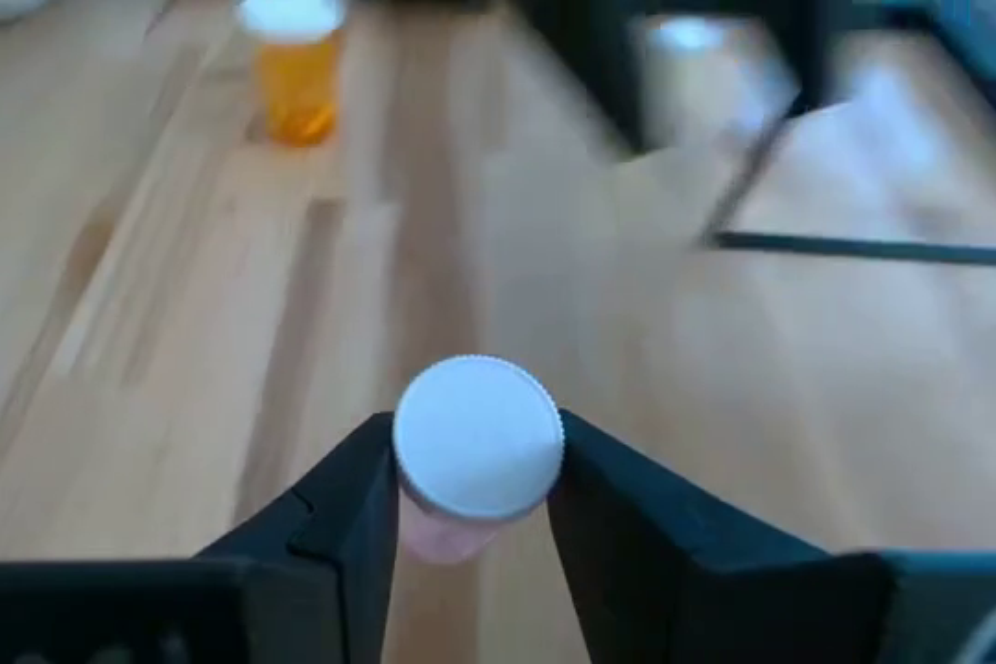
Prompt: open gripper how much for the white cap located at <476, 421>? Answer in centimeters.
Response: Approximately 2.6 centimeters

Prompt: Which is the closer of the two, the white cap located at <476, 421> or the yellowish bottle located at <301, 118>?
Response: The white cap

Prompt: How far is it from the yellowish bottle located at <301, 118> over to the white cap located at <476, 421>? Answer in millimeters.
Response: Approximately 268 millimeters

